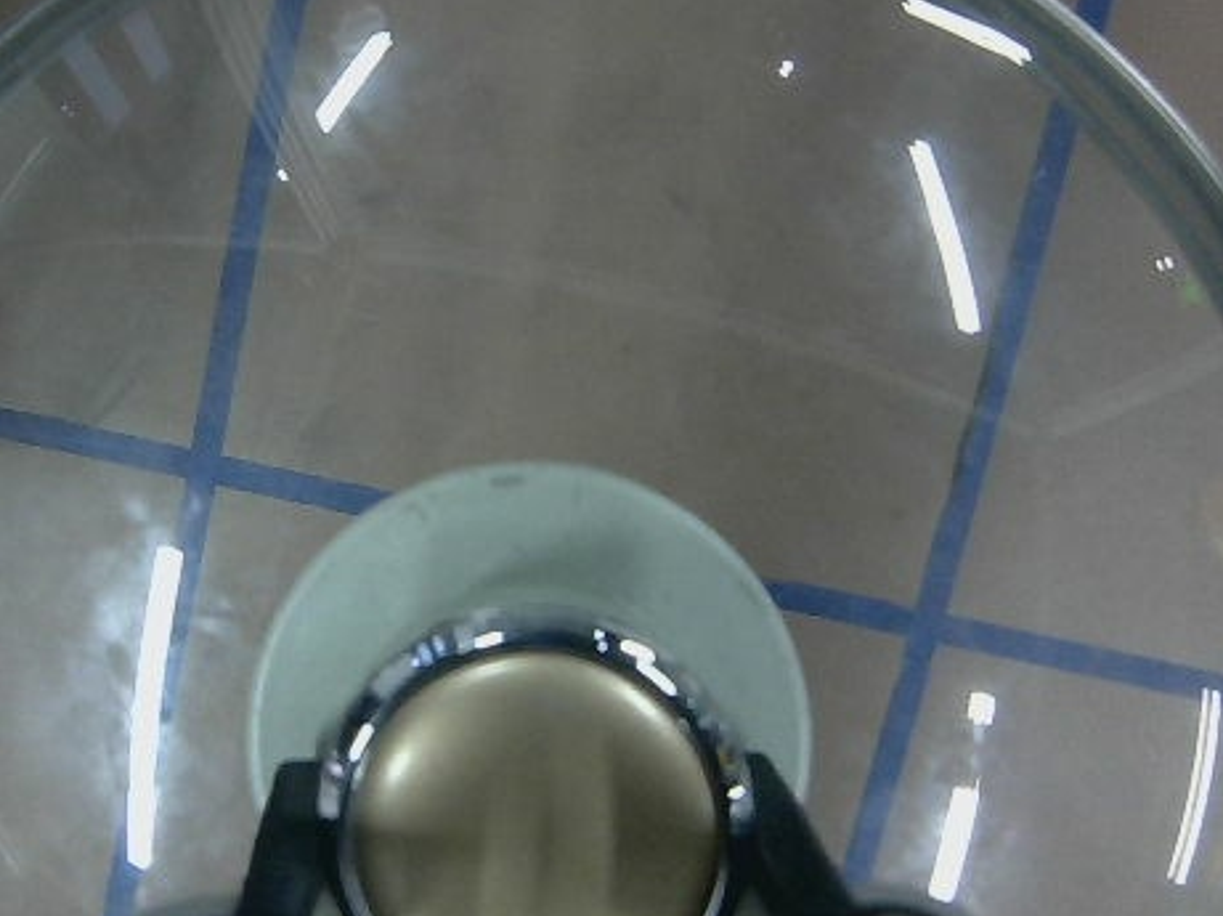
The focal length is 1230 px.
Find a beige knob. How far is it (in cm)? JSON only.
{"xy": [537, 829], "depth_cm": 13.7}
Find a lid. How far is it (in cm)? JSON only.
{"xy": [653, 160], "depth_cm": 35.8}
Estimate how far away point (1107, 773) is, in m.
0.396
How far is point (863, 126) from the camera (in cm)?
33.5
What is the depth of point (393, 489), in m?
0.398
